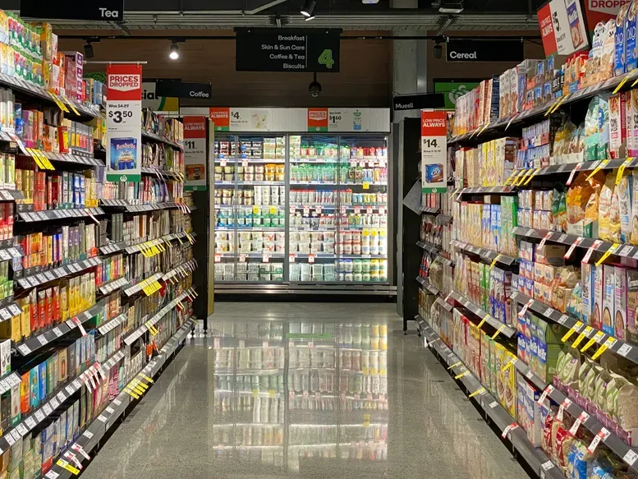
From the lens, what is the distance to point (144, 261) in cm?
716

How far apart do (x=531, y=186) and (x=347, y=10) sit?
6050 mm

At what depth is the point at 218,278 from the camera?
13181 millimetres

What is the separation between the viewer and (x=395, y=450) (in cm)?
536

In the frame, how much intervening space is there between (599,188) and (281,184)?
369 inches

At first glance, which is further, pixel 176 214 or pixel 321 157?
pixel 321 157

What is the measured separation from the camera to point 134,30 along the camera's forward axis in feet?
42.4

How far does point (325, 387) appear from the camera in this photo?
7.17m

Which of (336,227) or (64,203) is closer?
(64,203)

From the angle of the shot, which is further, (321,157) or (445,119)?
(321,157)

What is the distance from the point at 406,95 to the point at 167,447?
6.46m

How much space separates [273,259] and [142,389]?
22.8ft

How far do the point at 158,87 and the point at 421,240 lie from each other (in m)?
4.45

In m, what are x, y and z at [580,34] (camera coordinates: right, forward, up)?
(1.50, 4.65, 1.18)

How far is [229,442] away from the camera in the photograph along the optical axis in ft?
18.0

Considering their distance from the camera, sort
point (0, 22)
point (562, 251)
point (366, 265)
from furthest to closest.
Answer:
1. point (366, 265)
2. point (562, 251)
3. point (0, 22)

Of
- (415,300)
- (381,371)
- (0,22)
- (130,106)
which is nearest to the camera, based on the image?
(0,22)

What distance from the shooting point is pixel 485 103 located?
658 cm

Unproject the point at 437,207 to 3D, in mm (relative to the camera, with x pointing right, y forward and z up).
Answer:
(1282, 8757, 348)

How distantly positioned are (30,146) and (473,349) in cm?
400

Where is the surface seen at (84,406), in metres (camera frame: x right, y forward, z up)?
(-1.51, 5.11, -1.07)

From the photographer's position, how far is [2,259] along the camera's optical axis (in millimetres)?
3619

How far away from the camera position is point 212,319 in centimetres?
1102
